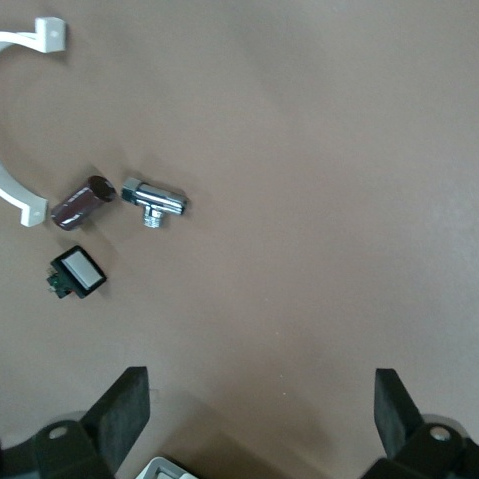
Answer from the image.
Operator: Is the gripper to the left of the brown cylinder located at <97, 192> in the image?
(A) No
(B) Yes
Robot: (A) No
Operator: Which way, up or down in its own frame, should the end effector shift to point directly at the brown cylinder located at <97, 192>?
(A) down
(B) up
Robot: (B) up
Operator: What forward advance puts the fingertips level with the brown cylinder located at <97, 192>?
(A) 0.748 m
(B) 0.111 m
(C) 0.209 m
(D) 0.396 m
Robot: (C) 0.209 m
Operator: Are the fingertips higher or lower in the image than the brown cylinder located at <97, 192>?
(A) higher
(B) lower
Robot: (B) lower
